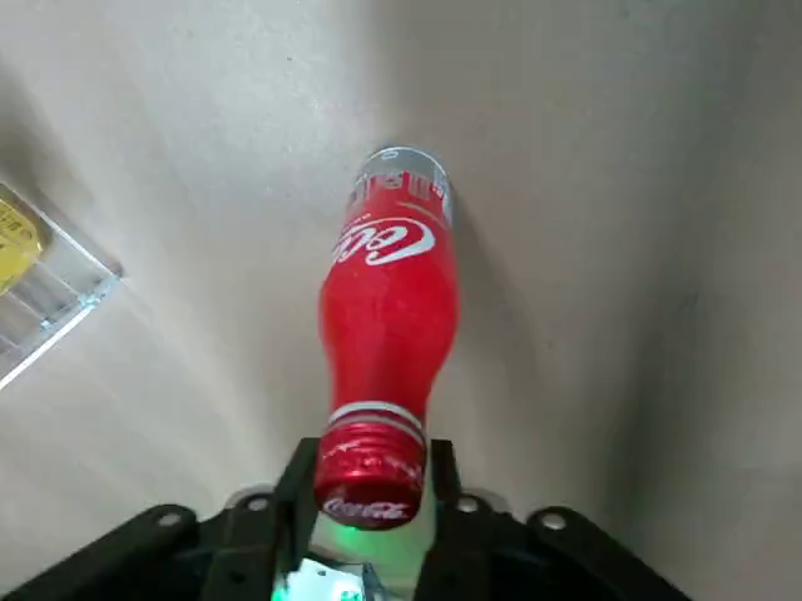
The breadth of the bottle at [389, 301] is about 4 centimeters.
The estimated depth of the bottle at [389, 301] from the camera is 15 centimeters.
